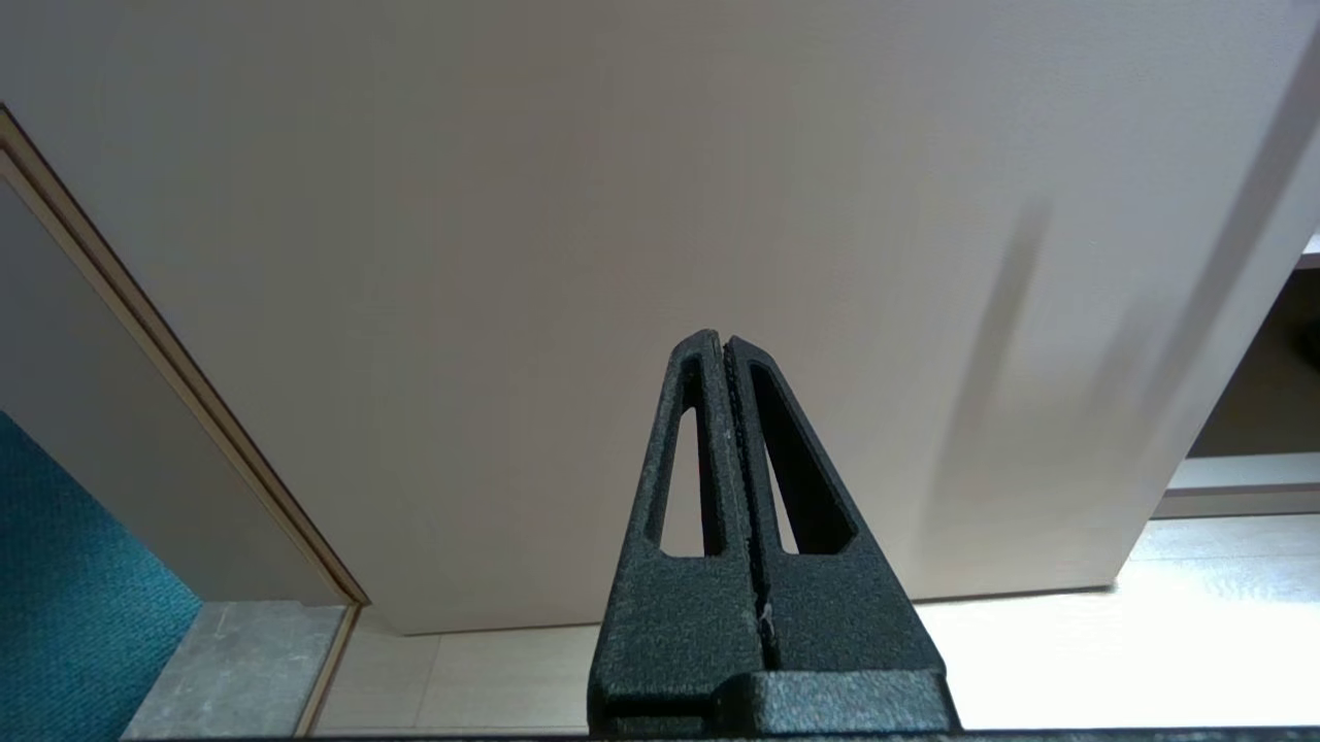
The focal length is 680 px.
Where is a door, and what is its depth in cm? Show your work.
Pixel: (619, 259)
Endpoints: (163, 316), (1263, 316)
Span in pixels = 1263 − 163 = 1100 px
Physical span ≈ 94.1 cm
Depth = focal length × physical span / span in pixels = 680 × 94.1 / 1100 = 58.2 cm
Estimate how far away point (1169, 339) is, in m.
0.59
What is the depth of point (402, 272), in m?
0.54
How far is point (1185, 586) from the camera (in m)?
0.84
